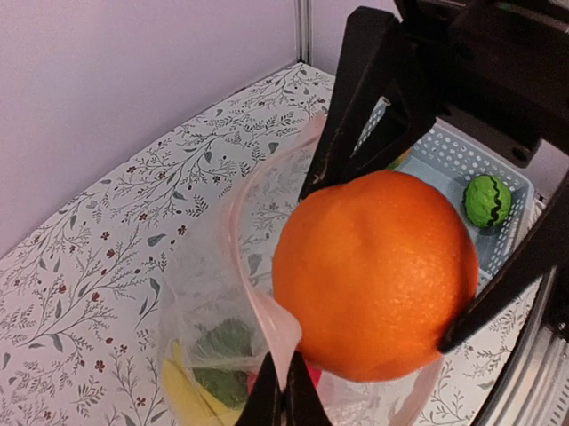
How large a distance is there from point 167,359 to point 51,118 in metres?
0.425

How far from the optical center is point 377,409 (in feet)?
0.868

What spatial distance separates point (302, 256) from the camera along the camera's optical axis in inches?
3.62

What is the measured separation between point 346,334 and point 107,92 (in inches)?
21.65

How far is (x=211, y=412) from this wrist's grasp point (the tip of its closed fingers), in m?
0.260

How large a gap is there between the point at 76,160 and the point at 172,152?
0.629 feet

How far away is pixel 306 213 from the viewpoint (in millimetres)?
100

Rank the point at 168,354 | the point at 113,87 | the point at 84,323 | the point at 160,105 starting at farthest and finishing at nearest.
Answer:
the point at 160,105, the point at 113,87, the point at 84,323, the point at 168,354

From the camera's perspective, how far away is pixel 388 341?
0.077 m

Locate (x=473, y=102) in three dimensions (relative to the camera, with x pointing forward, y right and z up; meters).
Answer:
(0.104, 0.080, 0.045)

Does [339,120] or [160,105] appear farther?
[160,105]

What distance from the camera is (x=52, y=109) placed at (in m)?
0.387

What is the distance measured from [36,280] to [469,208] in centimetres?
71.2

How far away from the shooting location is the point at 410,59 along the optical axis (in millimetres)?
95

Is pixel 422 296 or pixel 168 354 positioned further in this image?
pixel 168 354

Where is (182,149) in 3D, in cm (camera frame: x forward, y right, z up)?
(54.8, -18.9, 11.4)

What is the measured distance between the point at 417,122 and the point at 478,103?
0.029 metres

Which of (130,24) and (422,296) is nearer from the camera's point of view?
(422,296)

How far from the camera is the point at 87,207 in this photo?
48.1cm

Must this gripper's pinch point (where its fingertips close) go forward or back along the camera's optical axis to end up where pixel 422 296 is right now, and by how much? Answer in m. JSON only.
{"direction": "back", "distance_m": 0.018}

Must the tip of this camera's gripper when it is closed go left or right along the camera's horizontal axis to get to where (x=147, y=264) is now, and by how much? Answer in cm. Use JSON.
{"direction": "left", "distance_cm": 19.8}

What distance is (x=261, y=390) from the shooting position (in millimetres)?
69

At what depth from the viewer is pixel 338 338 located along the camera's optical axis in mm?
83

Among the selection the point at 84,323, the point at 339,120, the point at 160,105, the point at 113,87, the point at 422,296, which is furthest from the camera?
the point at 160,105

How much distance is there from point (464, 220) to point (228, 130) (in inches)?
17.79

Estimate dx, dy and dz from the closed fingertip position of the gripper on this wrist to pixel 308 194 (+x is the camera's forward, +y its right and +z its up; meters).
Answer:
(0.016, 0.009, 0.057)

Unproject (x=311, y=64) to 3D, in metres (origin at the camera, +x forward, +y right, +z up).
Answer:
(0.766, 0.081, 0.400)
